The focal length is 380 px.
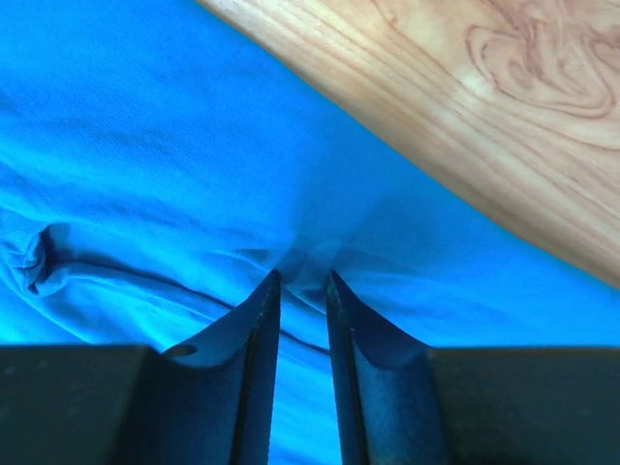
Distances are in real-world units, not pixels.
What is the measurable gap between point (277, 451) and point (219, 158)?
20.7 cm

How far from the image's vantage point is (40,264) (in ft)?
0.476

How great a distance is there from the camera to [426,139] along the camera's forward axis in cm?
11.3

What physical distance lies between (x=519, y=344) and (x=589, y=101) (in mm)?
99

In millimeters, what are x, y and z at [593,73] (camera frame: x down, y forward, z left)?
(-41, 97, -75)

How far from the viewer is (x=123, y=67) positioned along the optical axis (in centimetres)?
10.0

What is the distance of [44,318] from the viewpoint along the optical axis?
0.172 meters

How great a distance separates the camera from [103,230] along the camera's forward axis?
14.0 centimetres

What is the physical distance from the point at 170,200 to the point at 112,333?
8.9 cm

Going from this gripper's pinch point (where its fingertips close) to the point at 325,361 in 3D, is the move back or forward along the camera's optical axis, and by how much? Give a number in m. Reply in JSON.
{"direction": "forward", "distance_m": 0.026}

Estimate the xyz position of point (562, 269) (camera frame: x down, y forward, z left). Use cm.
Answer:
(1.4, 12.9, -9.0)

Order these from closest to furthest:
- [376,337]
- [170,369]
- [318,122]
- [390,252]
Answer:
[170,369] < [376,337] < [318,122] < [390,252]

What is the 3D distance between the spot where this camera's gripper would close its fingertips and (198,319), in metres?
0.051

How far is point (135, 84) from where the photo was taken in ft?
0.337

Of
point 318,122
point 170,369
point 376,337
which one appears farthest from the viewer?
point 318,122

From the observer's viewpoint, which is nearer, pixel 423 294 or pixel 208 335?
pixel 208 335

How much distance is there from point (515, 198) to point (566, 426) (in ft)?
0.348

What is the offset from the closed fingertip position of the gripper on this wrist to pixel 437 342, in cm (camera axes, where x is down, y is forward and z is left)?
(2.7, 0.8, -5.6)

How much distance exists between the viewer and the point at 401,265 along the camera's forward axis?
13.4 cm

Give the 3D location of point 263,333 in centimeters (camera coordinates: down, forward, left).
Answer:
(2.4, 8.7, 1.0)

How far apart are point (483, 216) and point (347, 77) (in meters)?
0.063

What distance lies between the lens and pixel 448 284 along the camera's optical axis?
136 millimetres

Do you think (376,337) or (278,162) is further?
(278,162)

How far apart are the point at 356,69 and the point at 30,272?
0.140m

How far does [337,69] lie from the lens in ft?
0.342

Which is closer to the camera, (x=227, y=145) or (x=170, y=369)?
(x=170, y=369)

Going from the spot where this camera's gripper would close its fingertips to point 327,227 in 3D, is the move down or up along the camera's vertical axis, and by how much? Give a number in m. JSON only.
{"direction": "up", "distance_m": 0.022}
